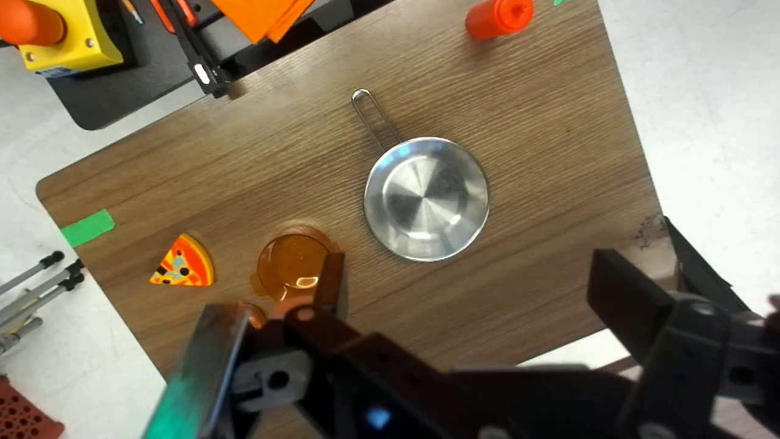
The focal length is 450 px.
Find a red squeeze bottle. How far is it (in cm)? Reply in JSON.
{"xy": [497, 17], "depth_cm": 37.3}
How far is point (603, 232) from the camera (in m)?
0.52
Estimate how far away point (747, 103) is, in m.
1.19
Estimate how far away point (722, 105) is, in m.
1.19
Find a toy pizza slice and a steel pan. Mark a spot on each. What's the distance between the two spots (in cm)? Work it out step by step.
Toy pizza slice: at (186, 262), depth ≈ 49.9 cm
Steel pan: at (426, 197), depth ≈ 50.0 cm
Difference across the image ≈ 27.7 cm
Depth difference = 50.0 - 49.9 = 0.1 cm
Total distance = √(difference across the image² + depth difference²) = √(27.7² + 0.1²) = 27.7 cm
